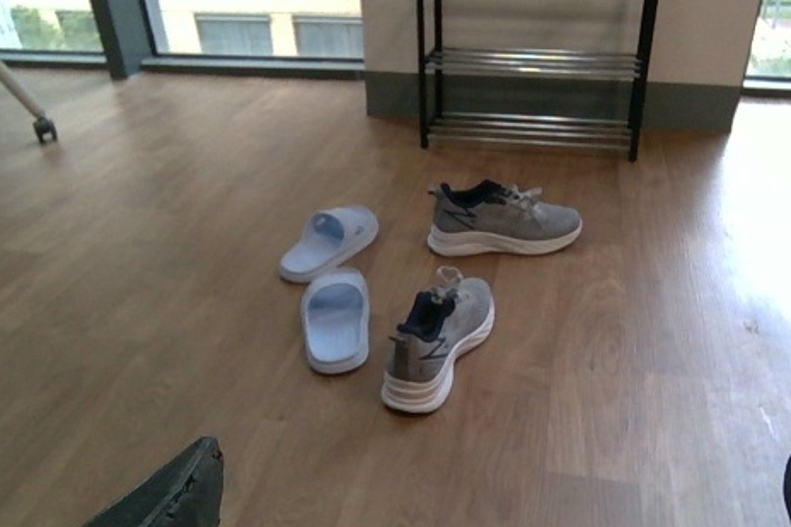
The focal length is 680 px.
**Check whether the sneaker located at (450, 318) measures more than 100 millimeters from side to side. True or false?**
false

